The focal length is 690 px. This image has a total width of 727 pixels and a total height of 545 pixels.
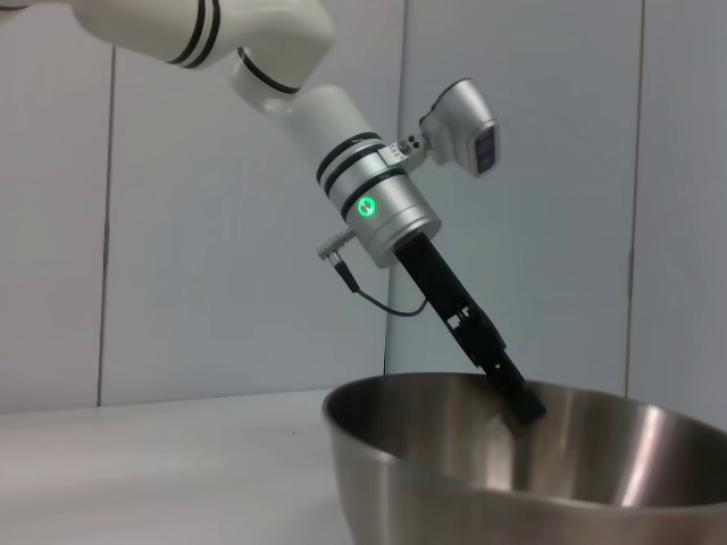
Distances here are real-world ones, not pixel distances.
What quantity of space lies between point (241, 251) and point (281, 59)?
0.42 metres

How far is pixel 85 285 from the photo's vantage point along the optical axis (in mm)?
781

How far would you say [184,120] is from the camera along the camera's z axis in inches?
32.76

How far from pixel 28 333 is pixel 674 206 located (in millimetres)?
687

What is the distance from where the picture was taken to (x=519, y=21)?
846 millimetres

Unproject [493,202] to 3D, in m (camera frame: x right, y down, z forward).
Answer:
(0.157, -0.092, 0.882)

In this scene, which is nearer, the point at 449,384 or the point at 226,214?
the point at 449,384

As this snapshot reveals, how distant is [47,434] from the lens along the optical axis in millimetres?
680

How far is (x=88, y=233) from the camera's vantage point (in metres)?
0.78

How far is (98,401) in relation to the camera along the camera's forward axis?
31.52 inches

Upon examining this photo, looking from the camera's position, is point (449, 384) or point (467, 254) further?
point (467, 254)

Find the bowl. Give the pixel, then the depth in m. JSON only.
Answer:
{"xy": [510, 477], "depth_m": 0.480}

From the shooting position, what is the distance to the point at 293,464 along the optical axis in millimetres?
622

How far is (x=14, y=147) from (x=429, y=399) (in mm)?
525

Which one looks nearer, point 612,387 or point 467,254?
point 612,387

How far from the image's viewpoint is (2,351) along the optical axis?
738 millimetres

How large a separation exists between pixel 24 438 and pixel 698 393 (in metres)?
0.65

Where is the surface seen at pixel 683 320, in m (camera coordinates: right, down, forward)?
(0.309, 0.046, 0.687)
